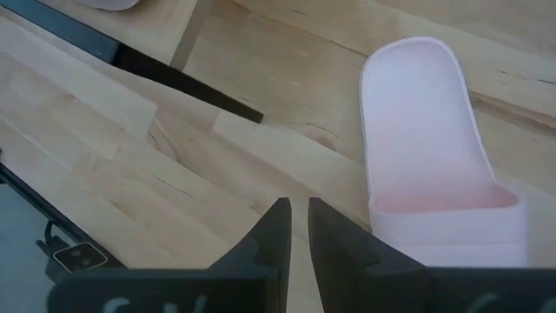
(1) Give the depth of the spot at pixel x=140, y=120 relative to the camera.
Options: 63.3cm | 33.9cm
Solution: 33.9cm
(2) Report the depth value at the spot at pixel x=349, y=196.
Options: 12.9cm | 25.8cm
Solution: 25.8cm
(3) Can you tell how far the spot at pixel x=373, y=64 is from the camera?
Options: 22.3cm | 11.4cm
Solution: 22.3cm
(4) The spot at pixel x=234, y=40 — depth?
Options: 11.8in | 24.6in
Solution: 11.8in
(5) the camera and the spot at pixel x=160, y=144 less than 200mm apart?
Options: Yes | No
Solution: No
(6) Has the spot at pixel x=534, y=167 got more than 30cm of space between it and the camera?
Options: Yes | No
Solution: No
